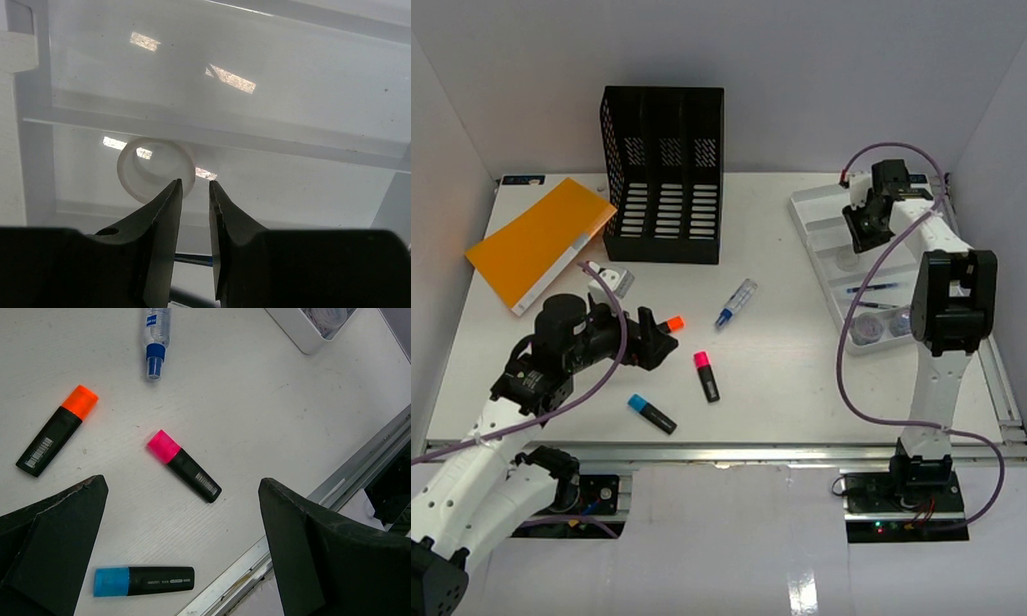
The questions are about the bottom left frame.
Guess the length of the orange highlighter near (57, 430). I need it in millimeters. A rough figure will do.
105 millimetres

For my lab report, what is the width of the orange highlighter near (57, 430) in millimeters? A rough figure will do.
26 millimetres

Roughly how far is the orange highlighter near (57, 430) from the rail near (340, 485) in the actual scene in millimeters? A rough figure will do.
403 millimetres

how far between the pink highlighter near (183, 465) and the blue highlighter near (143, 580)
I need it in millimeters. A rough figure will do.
128 millimetres

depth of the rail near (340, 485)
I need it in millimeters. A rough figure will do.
433 millimetres

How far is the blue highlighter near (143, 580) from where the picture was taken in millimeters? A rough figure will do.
283 millimetres

